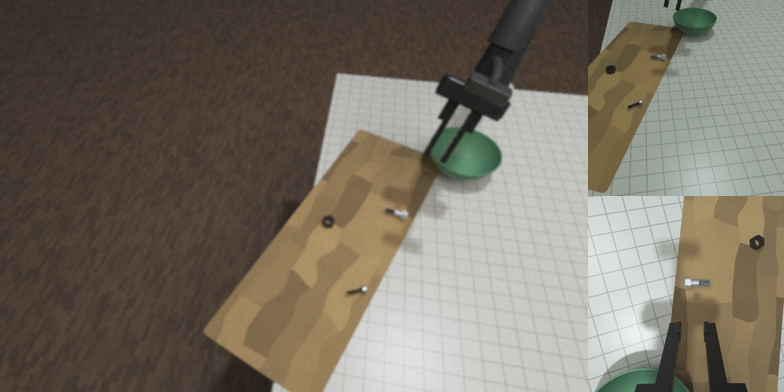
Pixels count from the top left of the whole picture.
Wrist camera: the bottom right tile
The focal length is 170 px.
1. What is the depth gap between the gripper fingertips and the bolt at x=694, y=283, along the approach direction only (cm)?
14.5 centimetres
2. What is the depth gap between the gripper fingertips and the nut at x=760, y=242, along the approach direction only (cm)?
21.6 centimetres
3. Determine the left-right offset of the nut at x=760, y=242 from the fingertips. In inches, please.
5.5 inches right
